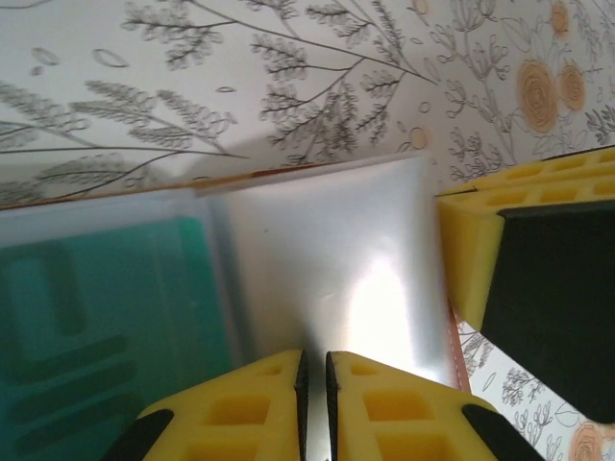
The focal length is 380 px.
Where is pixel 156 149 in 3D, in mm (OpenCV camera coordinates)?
(-40, -21, 96)

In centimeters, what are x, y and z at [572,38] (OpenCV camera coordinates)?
(15.3, -11.2, 21.6)

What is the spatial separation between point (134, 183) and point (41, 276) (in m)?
0.03

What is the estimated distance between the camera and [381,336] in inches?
4.58

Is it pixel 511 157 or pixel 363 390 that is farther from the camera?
pixel 511 157

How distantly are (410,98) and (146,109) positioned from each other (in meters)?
0.10

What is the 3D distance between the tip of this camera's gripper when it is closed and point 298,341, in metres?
0.01

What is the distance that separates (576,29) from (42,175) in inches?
10.92

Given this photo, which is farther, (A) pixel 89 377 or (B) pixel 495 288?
(B) pixel 495 288

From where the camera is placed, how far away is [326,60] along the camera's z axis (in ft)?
0.41

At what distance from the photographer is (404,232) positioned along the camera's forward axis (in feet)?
0.40

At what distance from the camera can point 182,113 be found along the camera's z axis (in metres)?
0.10

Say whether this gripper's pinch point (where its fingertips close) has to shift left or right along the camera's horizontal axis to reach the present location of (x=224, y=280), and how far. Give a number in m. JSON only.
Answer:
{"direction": "left", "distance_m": 0.022}

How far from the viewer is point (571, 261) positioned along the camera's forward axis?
3.19 inches

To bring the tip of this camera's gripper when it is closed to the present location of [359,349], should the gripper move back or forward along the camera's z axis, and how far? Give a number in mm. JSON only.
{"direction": "forward", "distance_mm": 18}

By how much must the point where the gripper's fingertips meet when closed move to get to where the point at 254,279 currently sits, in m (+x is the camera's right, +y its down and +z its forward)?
(-0.016, -0.022, 0.000)

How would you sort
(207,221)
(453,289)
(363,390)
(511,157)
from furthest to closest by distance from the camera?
1. (511,157)
2. (453,289)
3. (207,221)
4. (363,390)

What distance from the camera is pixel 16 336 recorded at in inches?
2.71

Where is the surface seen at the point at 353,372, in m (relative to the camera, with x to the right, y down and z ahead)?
(0.009, 0.029, 0.078)

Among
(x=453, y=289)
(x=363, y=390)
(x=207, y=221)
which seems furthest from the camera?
(x=453, y=289)

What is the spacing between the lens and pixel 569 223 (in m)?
0.08

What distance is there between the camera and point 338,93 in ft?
0.42

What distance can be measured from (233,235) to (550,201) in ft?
0.27

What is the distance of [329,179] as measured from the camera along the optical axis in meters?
0.11

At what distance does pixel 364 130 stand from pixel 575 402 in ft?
0.33

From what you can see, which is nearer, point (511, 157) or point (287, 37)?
point (287, 37)

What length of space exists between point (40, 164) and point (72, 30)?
0.108 ft
